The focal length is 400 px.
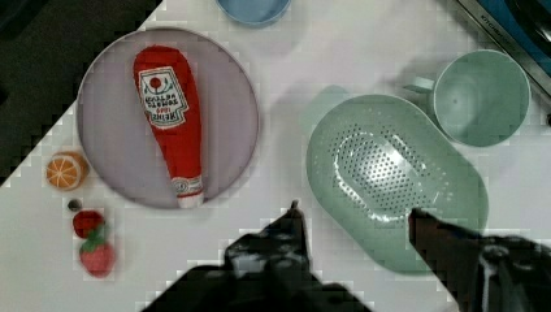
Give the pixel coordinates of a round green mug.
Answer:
(481, 98)

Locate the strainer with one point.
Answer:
[390, 169]

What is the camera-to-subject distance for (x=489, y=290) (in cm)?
12.0
